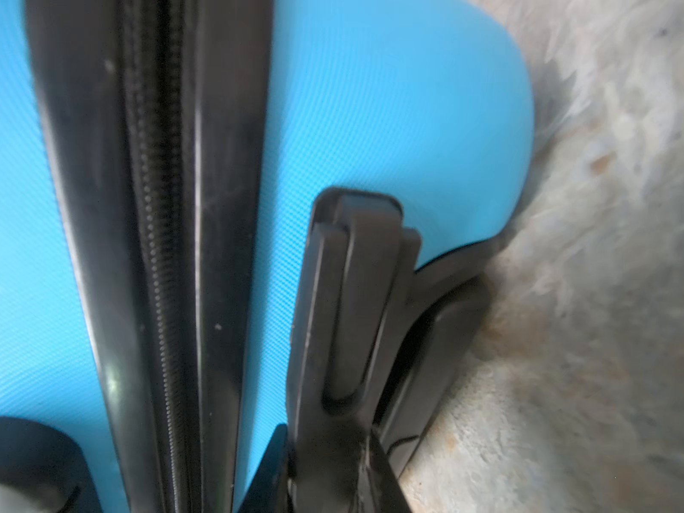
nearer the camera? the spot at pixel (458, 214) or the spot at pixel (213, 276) the spot at pixel (213, 276)
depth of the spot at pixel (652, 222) roughly 2.9 inches
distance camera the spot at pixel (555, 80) roughly 3.9 inches
